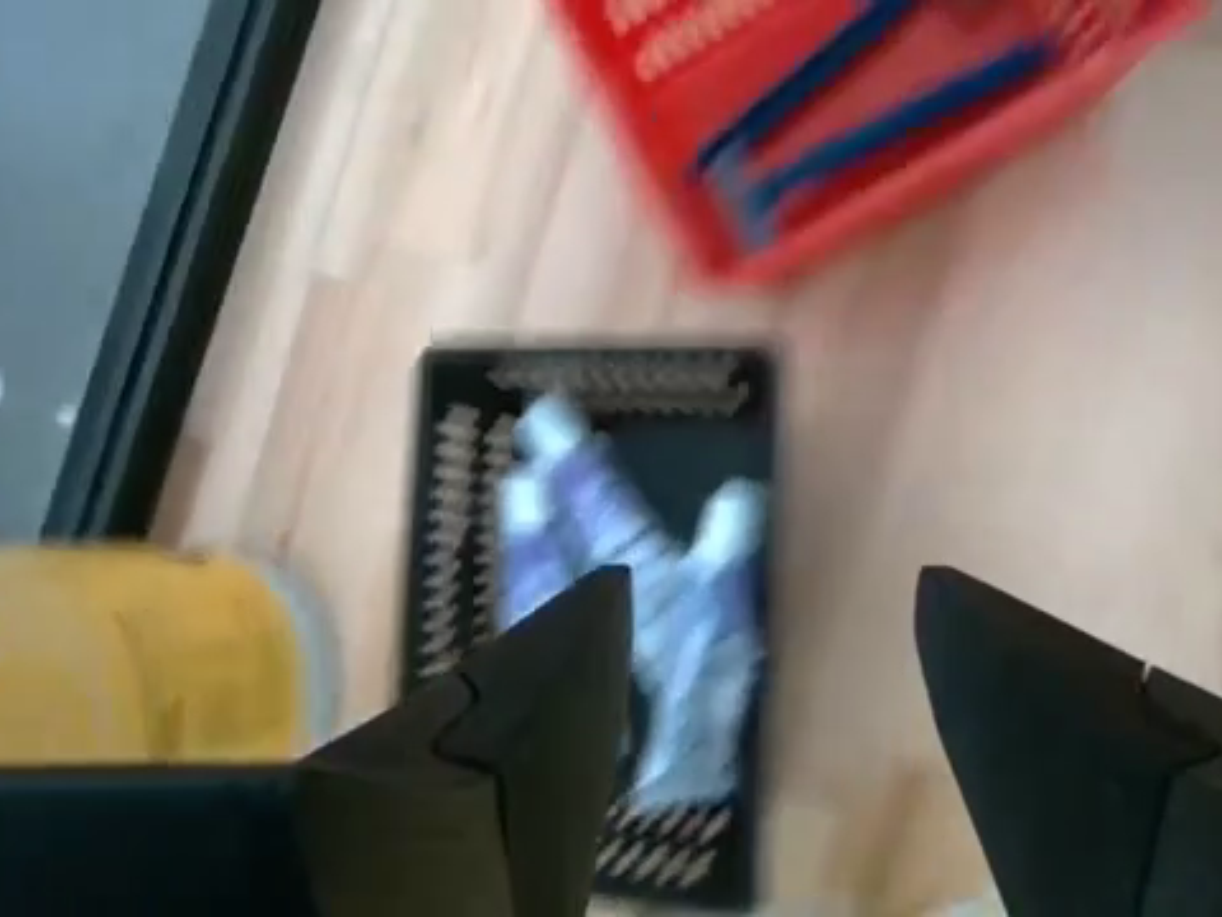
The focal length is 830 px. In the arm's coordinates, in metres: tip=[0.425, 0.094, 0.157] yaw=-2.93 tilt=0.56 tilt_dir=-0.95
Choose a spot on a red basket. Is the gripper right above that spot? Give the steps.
Red basket: pixel (874, 103)
Spot straight below the gripper: (860, 605)
Offset right in the image ≈ 0.011 m
Offset up in the image ≈ 0.164 m
Image right, in the arm's axes = (cos(yaw), sin(yaw)) = (cos(-2.93), sin(-2.93)) = (-0.978, -0.210)
Image up, in the arm's axes = (-sin(yaw), cos(yaw)) = (0.210, -0.978)
Move = offset right × image right + offset up × image up = 0.011 × (-0.978, -0.210) + 0.164 × (0.210, -0.978) = (0.024, -0.163) m
Target = tip + move = (0.425, 0.094) + (0.024, -0.163) = (0.449, -0.069) m
Distance to move = √(0.024² + (-0.163)²) = 0.165 m
Lined up (within 0.02 m)? 0.165 ≥ 0.02, so no
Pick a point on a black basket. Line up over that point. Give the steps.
Black basket: pixel (681, 459)
Spot straight below the gripper: (860, 605)
Offset right in the image ≈ -0.058 m
Offset up in the image ≈ 0.049 m
Image right, in the arm's axes = (cos(yaw), sin(yaw)) = (cos(-2.93), sin(-2.93)) = (-0.978, -0.210)
Image up, in the arm's axes = (-sin(yaw), cos(yaw)) = (0.210, -0.978)
Move = offset right × image right + offset up × image up = -0.058 × (-0.978, -0.210) + 0.049 × (0.210, -0.978) = (0.067, -0.036) m
Target = tip + move = (0.425, 0.094) + (0.067, -0.036) = (0.492, 0.058) m
Distance to move = √(0.067² + (-0.036)²) = 0.076 m
Lined up before the move (within 0.02 m)? 0.076 ≥ 0.02, so no
